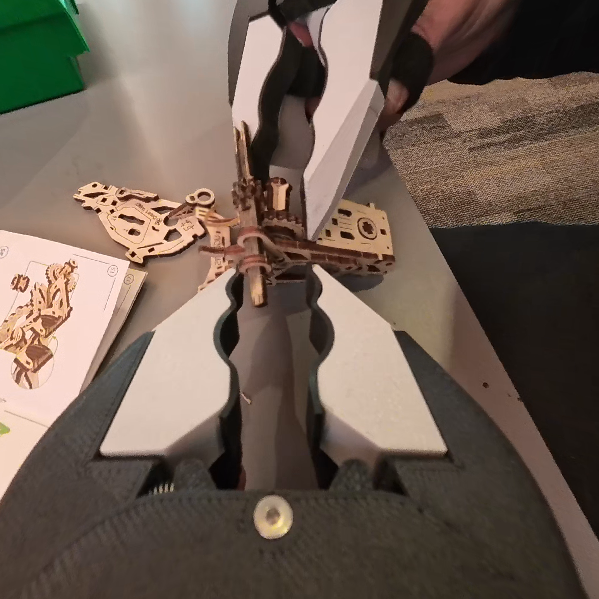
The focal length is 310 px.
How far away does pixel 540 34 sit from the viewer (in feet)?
0.613

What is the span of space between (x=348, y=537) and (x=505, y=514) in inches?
1.13

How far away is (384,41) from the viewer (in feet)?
0.386

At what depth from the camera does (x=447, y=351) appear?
171 millimetres

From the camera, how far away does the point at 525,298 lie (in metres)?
0.190

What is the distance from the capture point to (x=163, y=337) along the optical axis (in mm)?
88

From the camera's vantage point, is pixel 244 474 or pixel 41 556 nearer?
pixel 41 556

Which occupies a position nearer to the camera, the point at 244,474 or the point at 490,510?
the point at 490,510

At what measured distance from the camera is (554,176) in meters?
1.161

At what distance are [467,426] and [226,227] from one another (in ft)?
0.518

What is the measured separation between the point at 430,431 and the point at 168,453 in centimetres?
5.4

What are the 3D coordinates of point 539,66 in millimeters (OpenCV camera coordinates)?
(145, -142, 204)

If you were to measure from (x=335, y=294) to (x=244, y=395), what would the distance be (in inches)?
3.11

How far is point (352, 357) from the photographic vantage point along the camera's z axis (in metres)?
0.085

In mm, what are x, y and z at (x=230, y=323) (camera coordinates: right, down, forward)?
(-23, 8, 101)

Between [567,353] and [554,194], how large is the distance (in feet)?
4.097

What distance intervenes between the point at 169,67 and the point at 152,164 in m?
0.113

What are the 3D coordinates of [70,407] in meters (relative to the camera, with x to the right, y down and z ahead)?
(-0.053, 0.025, 0.067)

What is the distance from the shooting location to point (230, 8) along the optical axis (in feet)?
0.987

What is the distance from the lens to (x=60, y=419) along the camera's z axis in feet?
0.211
